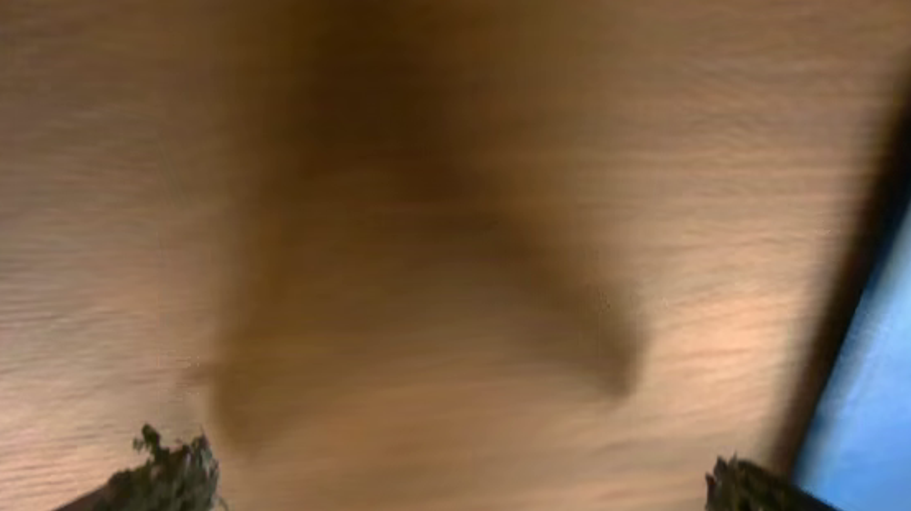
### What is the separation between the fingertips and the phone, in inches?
4.1 inches

